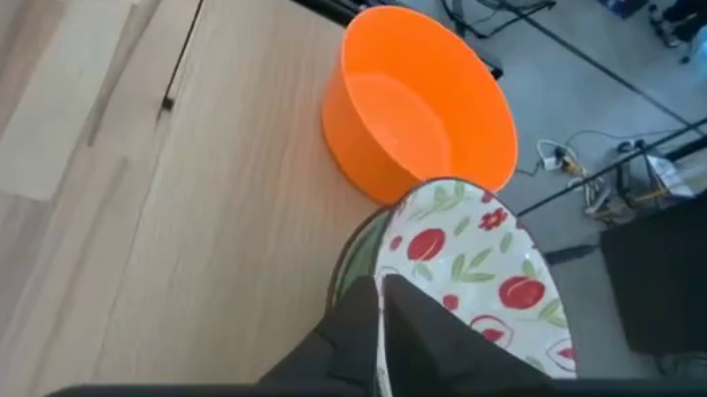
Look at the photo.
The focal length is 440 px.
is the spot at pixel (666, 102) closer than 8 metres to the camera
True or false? true
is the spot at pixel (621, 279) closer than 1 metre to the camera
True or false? false
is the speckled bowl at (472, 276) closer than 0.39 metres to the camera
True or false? true
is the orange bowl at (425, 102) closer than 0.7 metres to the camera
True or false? true
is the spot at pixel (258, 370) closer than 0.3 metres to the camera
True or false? true
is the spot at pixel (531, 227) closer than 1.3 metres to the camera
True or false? false
